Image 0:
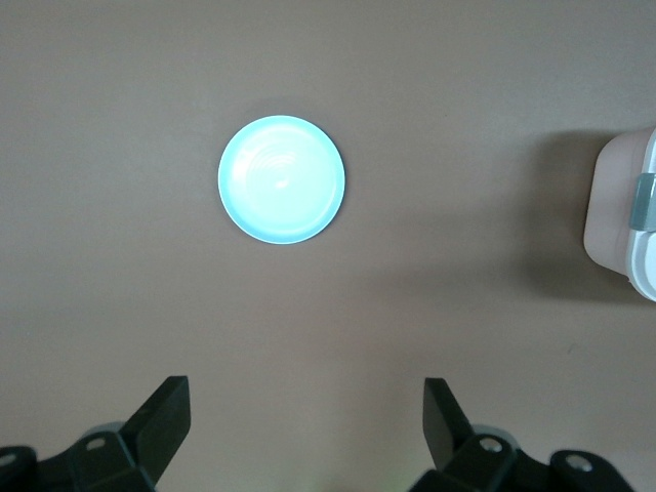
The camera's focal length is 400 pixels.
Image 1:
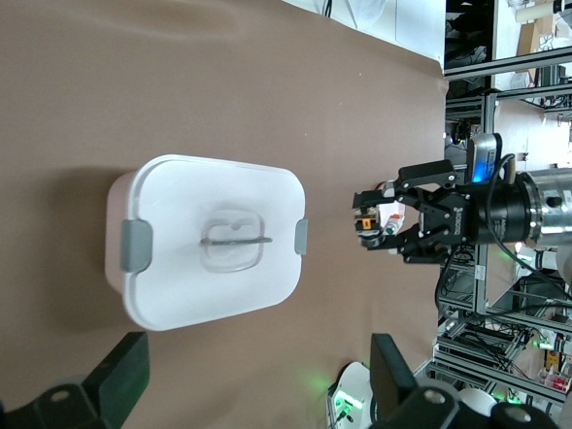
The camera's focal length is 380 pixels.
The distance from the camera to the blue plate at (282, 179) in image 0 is 59.4 centimeters.
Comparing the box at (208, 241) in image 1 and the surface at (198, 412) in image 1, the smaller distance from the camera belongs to the box at (208, 241) in image 1.
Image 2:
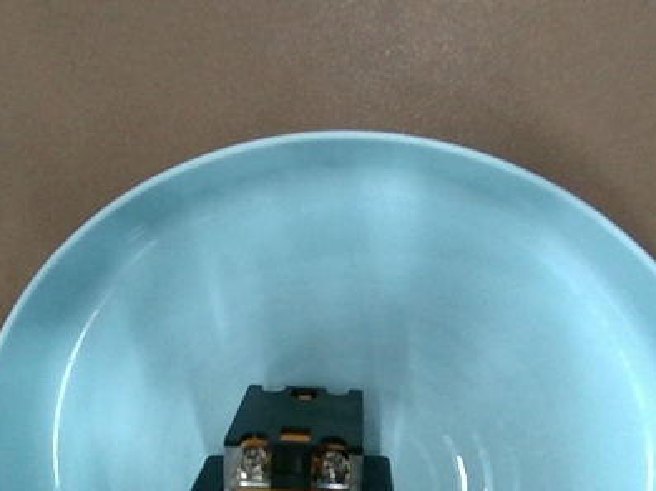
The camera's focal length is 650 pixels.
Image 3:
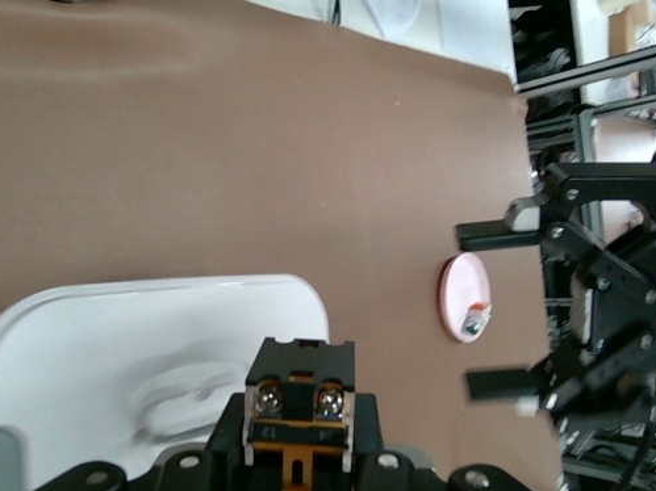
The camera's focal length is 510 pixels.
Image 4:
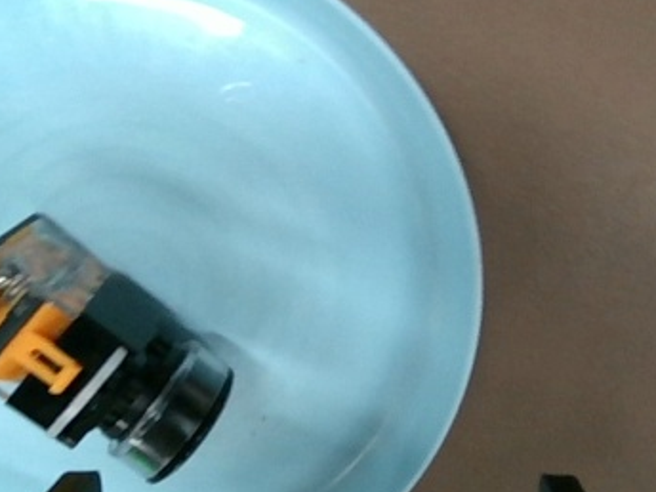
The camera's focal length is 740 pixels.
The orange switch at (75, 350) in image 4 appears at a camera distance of 17.2 centimeters.
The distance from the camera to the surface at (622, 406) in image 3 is 25.7 centimeters.
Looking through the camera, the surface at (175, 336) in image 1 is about 69.0 centimeters away.
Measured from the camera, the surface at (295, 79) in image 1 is 86.4 centimeters away.
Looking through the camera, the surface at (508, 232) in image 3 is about 27.2 centimeters away.
